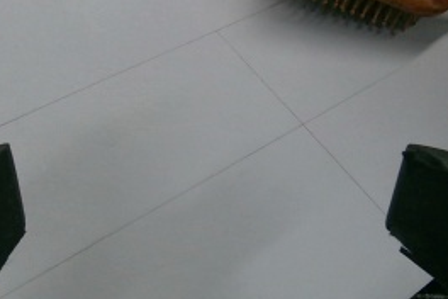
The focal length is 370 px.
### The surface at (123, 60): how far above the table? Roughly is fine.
0 cm.

